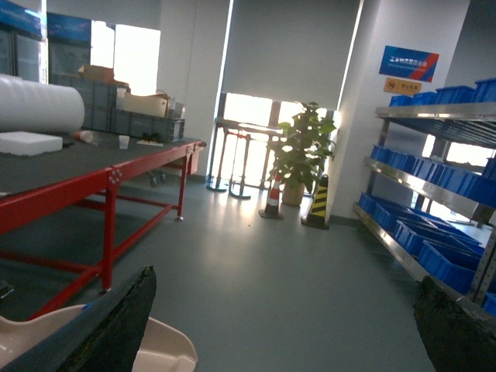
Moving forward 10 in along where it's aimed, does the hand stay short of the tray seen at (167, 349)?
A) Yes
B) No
B)
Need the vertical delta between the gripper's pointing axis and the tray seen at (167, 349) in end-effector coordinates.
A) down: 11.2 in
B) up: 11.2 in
A)
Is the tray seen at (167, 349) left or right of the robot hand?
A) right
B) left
B)
